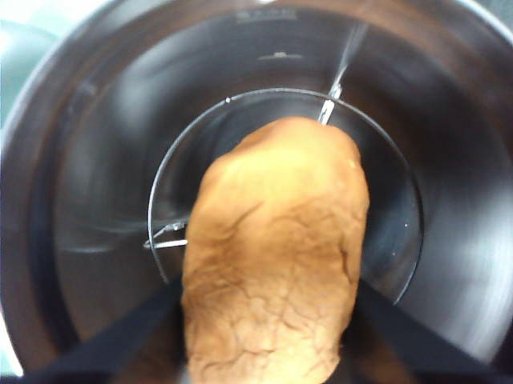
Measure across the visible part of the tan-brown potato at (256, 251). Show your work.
True size: about 4.6 cm
Edge pixels: (188, 244), (360, 262)
Size in the image = sqrt((360 - 188)^2 + (262 - 244)^2) = 173 px
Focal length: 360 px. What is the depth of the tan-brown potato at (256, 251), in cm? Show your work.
Distance from the camera = focal length * true size / size in the image = 360 * 4.6 / 173 = 9.6 cm
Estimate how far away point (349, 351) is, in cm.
10.1
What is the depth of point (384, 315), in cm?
8.7
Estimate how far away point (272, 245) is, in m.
0.089
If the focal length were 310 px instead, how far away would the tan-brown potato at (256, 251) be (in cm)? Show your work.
Distance from the camera = focal length * true size / size in the image = 310 * 4.6 / 173 = 8.2 cm
